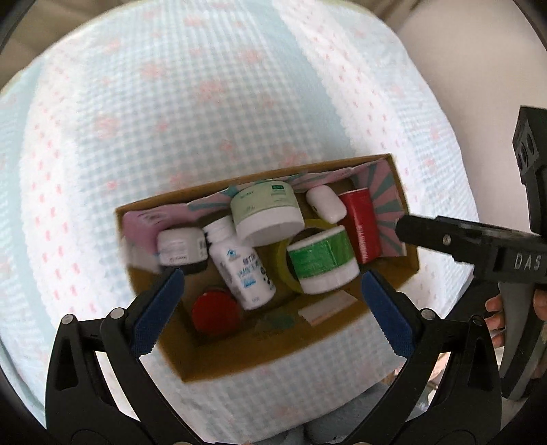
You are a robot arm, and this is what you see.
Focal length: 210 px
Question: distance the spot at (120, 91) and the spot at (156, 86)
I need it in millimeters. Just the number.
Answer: 64

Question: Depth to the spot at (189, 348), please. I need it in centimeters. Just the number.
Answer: 18

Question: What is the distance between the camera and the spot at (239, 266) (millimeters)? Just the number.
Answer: 190

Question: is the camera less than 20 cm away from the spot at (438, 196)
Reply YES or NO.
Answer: NO

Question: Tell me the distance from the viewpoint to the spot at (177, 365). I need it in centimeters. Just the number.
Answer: 14

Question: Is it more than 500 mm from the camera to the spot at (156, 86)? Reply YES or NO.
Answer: NO

